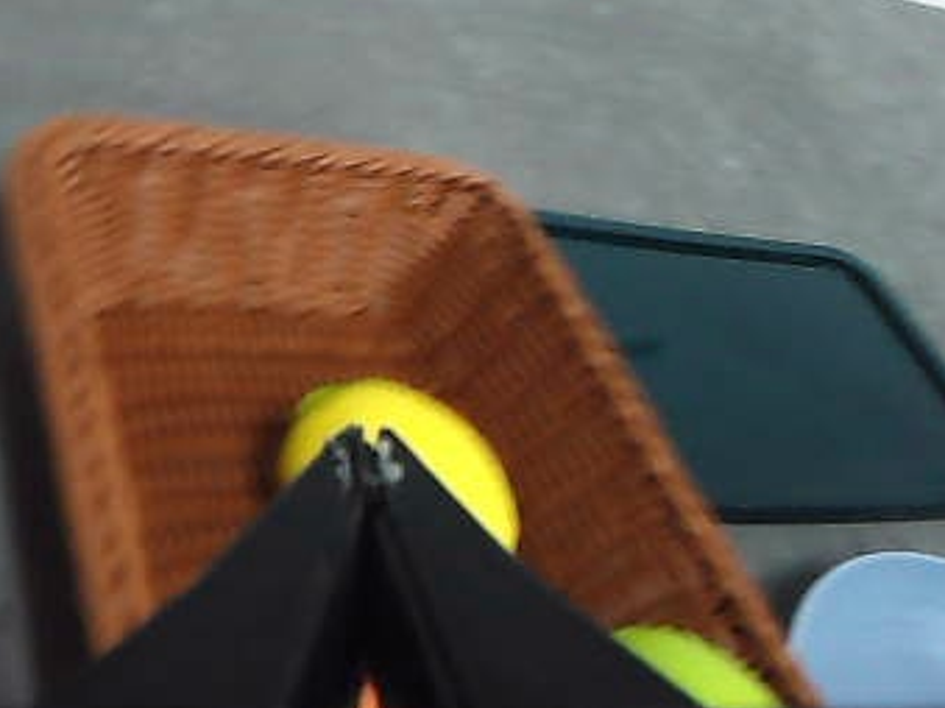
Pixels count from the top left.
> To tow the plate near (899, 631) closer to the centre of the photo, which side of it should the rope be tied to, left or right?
left
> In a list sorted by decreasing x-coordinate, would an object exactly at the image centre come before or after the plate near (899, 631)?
after
